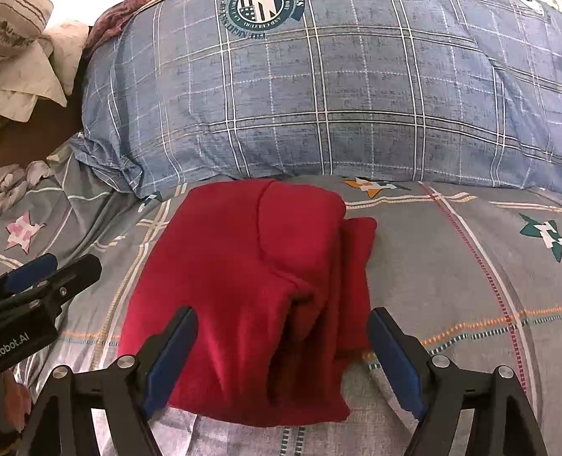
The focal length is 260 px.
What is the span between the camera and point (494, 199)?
0.28m

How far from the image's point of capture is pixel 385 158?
379 mm

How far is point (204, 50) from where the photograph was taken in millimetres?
378

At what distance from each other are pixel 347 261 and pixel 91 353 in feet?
0.96

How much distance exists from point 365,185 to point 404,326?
0.811ft

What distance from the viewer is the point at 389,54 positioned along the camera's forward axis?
0.31 metres

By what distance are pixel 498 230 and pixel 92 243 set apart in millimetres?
613

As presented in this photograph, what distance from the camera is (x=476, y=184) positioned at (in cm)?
33.2

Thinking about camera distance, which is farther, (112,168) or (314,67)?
(112,168)

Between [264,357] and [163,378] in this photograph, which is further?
[264,357]

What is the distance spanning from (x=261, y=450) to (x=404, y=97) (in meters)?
0.46

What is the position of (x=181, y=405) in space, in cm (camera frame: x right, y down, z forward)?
(-6.2, 10.9, 12.3)

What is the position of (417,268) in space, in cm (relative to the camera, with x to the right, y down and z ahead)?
(12.7, 3.7, 21.5)

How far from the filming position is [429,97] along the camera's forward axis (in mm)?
314

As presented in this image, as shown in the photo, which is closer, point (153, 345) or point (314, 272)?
point (153, 345)

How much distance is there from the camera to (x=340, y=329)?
16.2 centimetres

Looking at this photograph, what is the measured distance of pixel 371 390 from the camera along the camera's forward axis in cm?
14.3

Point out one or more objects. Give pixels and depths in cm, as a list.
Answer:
- blue pillow (317, 100): 36.8 cm
- red garment (250, 287): 16.9 cm
- bedsheet (462, 287): 18.2 cm
